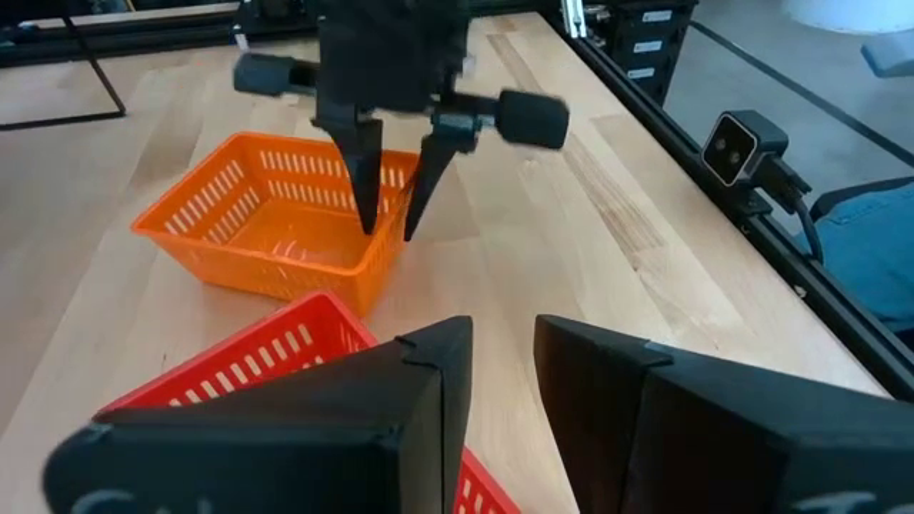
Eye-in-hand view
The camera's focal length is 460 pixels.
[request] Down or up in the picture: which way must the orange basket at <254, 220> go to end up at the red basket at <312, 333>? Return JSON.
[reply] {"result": "down"}
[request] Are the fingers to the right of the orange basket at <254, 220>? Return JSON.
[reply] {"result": true}
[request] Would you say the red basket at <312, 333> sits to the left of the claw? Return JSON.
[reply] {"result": true}
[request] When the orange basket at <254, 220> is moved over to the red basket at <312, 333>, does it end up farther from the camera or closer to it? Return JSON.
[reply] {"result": "closer"}
